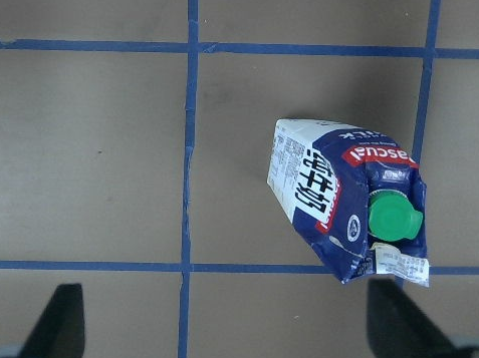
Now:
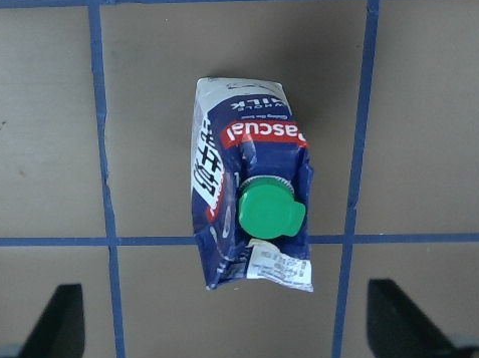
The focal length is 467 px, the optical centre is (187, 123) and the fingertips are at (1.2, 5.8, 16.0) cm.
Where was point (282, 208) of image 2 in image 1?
[404, 215]
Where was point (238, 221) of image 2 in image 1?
[368, 225]
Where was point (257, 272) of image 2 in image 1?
[385, 268]
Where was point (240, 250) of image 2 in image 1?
[367, 251]
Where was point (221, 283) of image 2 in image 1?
[352, 278]
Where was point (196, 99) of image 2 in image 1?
[278, 136]
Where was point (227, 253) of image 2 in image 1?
[360, 251]
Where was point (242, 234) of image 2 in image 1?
[371, 237]
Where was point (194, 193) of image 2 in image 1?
[297, 211]
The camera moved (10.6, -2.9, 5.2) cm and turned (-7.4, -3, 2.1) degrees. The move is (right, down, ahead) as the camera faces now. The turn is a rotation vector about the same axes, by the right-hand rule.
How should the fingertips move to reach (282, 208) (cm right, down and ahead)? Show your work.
Same point in image 1: (404, 215)
Lens distortion: small
Corrected for the turn = (404, 215) rotated by (7.4, 3, -2.1) degrees = (433, 147)
Parallax in x = 433 − 282 = 151 px
Pixels from centre = 433 − 187 = 246 px
Depth = (focal length × move right − pixels from centre × move ahead) ÷ parallax = (467 × 10.6 − 246 × 5.2) ÷ 151 = (4950.2 − 1279.2) ÷ 151 = 3671 ÷ 151 = 24.3 cm
Right of the camera = (x − centre x) × depth ÷ focal length = (282 − 187) × 24.3 ÷ 467 = 4.9 cm
Down from the camera = (y − centre y) × depth ÷ focal length = (208 − 123) × 24.3 ÷ 467 = 4.4 cm
Offset = (right, down, depth) − fingertips = (4.9, 4.4, 24.3) − (1.2, 5.8, 16.0) = (3.7, -1.4, 8.3) cm
Between the fingers? no
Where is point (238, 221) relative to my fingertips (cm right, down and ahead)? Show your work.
Same point in image 1: (368, 225)
Lens distortion: small
Corrected for the turn = (368, 225) rotated by (7.4, 3, -2.1) degrees = (396, 158)
Parallax in x = 396 − 238 = 158 px
Pixels from centre = 396 − 187 = 209 px
Depth = (focal length × move right − pixels from centre × move ahead) ÷ parallax = (467 × 10.6 − 209 × 5.2) ÷ 158 = (4950.2 − 1086.8) ÷ 158 = 3863.4 ÷ 158 = 24.5 cm
Right of the camera = (x − centre x) × depth ÷ focal length = (238 − 187) × 24.5 ÷ 467 = 2.7 cm
Down from the camera = (y − centre y) × depth ÷ focal length = (221 − 123) × 24.5 ÷ 467 = 5.1 cm
Offset = (right, down, depth) − fingertips = (2.7, 5.1, 24.5) − (1.2, 5.8, 16.0) = (1.5, -0.7, 8.5) cm
Between the fingers? no
